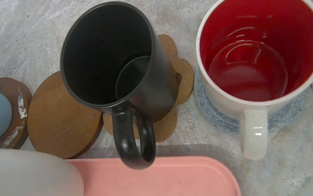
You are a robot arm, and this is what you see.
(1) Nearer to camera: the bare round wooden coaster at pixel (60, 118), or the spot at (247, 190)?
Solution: The spot at (247, 190).
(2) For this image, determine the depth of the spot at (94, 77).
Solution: Around 8.5 in.
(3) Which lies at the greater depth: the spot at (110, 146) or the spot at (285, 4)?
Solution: The spot at (110, 146).
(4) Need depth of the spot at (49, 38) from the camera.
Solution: Around 12.8 in.
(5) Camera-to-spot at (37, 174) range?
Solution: Around 7.0 in.
